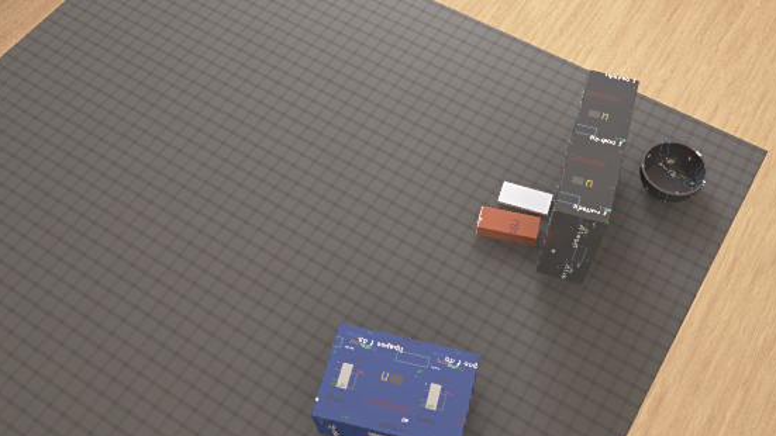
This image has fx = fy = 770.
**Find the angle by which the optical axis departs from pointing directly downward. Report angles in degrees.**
30 degrees

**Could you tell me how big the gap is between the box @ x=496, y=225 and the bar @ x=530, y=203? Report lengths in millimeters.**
17 mm

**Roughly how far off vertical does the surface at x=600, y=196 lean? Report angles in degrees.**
90 degrees

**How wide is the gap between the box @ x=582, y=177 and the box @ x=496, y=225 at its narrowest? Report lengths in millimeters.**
10 mm

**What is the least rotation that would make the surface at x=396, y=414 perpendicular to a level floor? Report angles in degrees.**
90 degrees

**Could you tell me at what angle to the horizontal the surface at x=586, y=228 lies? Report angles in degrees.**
90 degrees

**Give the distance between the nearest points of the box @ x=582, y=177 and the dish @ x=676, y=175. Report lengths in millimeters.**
39 mm

